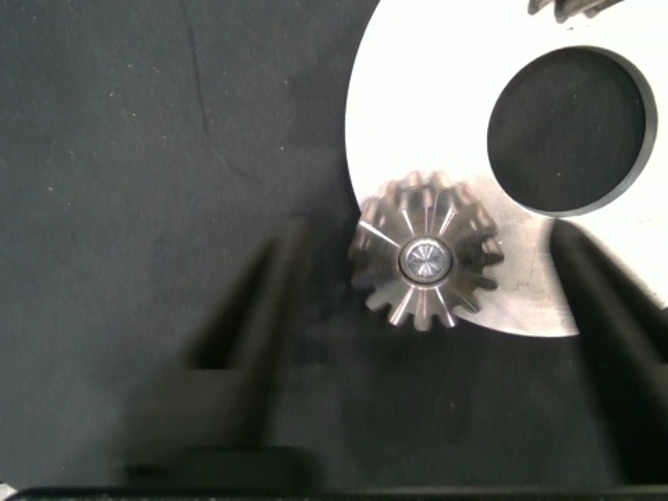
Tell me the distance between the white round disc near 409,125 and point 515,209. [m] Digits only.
0.04

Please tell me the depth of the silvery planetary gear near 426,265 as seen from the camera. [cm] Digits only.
11

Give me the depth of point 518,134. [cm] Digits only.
14

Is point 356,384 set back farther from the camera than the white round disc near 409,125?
Yes.

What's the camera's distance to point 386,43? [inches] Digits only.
5

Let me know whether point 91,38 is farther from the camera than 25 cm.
No.

